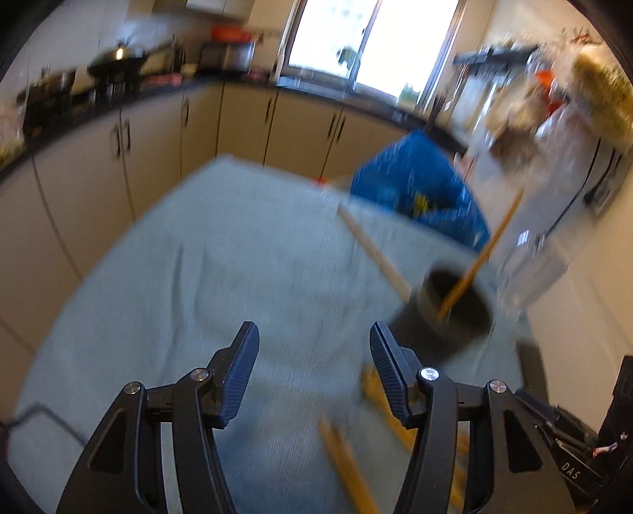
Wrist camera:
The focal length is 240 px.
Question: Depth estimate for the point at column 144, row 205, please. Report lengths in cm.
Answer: 94 cm.

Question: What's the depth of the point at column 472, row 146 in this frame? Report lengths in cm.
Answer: 97 cm.

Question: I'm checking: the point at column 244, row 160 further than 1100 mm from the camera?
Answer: Yes.

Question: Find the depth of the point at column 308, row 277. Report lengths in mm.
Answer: 279 mm.

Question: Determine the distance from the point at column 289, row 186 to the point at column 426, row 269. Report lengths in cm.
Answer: 27 cm.

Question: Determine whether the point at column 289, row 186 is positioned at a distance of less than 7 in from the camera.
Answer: No.

